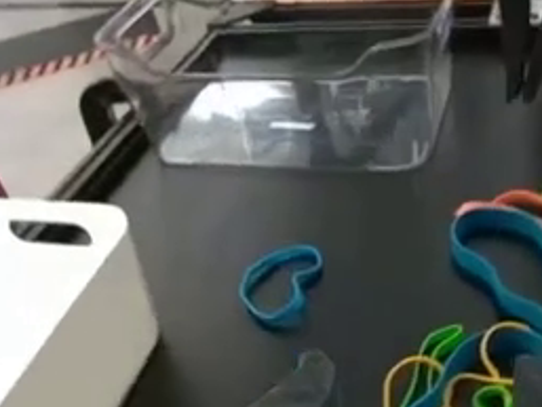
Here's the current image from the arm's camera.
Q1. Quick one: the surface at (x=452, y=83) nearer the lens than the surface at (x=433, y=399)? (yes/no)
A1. no

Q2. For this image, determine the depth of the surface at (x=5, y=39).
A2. 3437 mm

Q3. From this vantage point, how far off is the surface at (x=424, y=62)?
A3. 457 mm

